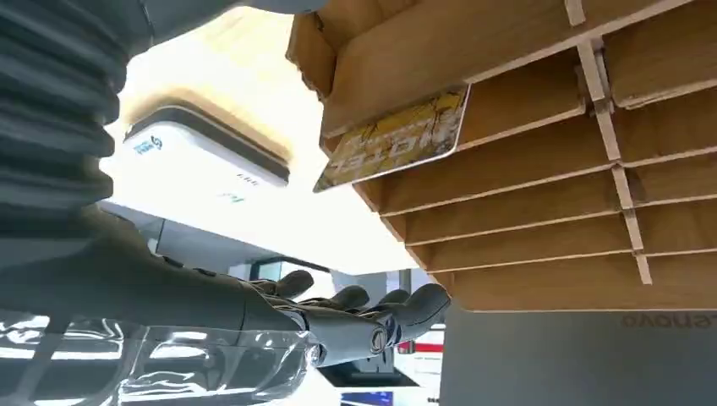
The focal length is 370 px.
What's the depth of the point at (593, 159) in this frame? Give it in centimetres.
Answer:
It's about 13.1 centimetres away.
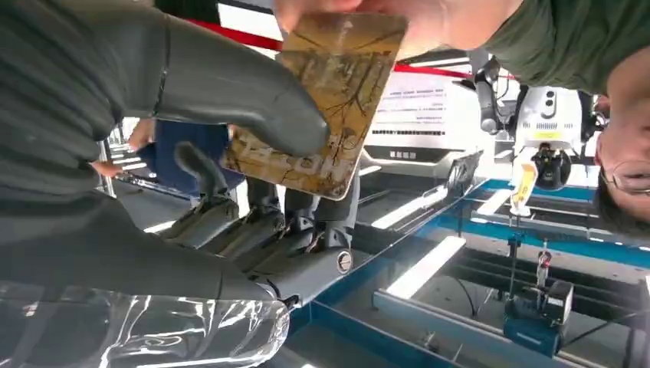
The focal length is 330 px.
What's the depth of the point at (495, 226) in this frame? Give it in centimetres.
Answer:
It's about 414.8 centimetres away.
